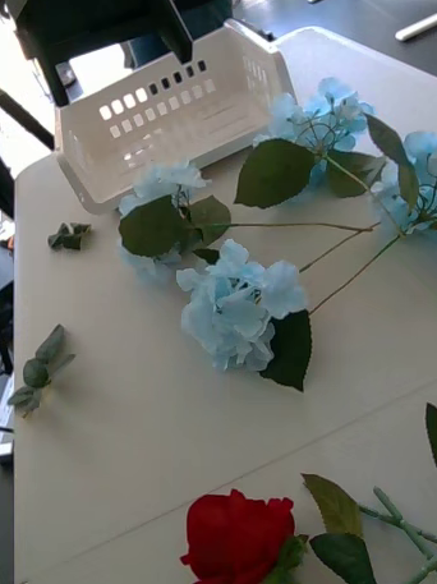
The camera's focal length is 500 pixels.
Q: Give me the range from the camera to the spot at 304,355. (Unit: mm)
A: Somewhere near 477 millimetres.
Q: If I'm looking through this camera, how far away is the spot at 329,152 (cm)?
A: About 67 centimetres from the camera.
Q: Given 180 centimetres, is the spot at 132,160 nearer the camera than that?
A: yes
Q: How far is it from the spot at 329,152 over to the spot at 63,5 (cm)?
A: Somewhere around 40 centimetres.
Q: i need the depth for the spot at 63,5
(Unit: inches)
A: Estimated at 14 inches.
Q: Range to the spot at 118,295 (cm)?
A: 66 centimetres or so.
